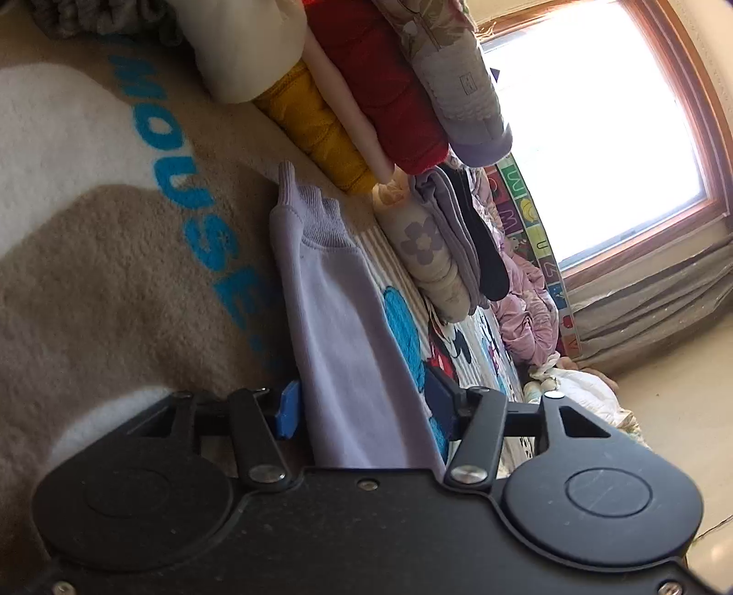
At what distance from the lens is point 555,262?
66.31 inches

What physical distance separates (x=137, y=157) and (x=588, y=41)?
2.222 metres

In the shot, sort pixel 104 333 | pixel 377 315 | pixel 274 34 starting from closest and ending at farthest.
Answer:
1. pixel 104 333
2. pixel 274 34
3. pixel 377 315

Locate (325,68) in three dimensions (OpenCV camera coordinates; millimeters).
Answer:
(-33, -169, 213)

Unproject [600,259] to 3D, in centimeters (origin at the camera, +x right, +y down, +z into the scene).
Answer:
(136.6, -20.9, 167.0)

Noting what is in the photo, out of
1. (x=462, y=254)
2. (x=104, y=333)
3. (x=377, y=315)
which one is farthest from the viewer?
(x=462, y=254)

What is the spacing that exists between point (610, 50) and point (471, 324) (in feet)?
6.383

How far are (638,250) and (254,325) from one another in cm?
220.0

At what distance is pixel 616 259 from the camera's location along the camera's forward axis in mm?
1626

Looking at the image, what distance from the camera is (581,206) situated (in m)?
1.659

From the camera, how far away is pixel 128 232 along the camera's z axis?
9.9cm

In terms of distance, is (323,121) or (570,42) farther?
(570,42)

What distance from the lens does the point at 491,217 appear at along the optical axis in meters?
1.636

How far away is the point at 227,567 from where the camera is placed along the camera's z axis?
36mm

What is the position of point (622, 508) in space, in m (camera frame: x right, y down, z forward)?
(0.046, 0.039, 0.039)

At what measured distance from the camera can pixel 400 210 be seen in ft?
1.222

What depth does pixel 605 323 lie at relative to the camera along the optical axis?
1.699m

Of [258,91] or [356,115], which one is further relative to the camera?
[356,115]

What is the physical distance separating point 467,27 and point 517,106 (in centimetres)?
173.7

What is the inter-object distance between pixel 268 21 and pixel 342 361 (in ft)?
0.648

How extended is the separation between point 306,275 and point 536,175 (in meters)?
1.883

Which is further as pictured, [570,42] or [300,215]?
[570,42]

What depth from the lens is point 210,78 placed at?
0.154 meters
